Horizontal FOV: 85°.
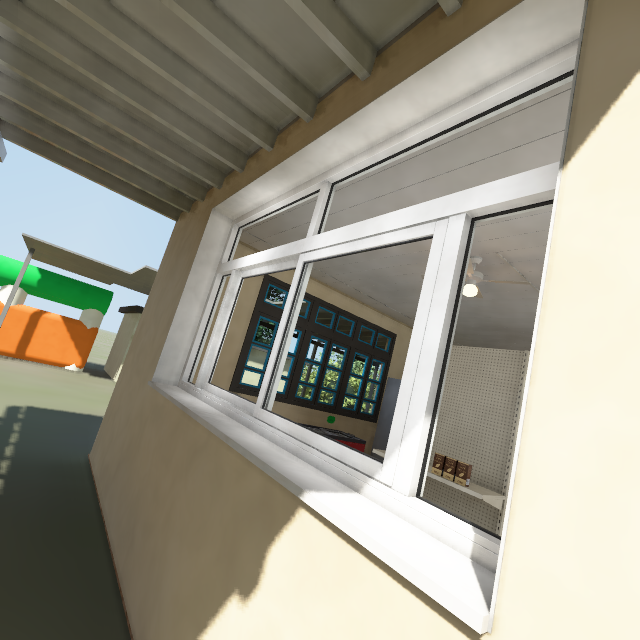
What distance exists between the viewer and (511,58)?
1.315 m

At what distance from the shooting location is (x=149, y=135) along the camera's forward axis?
2986mm

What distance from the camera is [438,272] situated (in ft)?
4.405

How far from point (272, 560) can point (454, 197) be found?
1498 mm

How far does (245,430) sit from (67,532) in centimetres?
184.1

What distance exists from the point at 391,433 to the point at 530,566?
62.9 centimetres

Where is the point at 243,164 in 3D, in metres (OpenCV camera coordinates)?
(-0.651, -1.323, 2.975)

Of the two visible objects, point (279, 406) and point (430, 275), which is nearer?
point (430, 275)

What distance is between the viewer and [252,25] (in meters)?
1.853

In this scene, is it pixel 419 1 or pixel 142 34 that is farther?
pixel 142 34

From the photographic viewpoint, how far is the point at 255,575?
1.242m

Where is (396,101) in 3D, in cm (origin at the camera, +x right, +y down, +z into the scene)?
(35.8, -102.2, 163.5)

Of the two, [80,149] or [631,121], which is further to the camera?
[80,149]

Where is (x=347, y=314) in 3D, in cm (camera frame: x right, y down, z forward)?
(48.8, -9.8, 620.9)

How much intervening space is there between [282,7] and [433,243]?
4.666ft

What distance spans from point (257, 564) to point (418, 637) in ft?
2.216

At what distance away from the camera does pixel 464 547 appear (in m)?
0.960

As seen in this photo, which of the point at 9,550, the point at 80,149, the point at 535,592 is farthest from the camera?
the point at 80,149

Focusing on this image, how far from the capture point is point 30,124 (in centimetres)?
328.1

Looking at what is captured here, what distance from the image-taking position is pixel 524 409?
2.465 ft

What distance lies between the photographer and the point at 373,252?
13.605 feet

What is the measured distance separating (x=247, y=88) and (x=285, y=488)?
7.799ft

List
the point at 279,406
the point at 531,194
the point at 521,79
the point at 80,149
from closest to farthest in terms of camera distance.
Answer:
the point at 531,194 < the point at 521,79 < the point at 80,149 < the point at 279,406
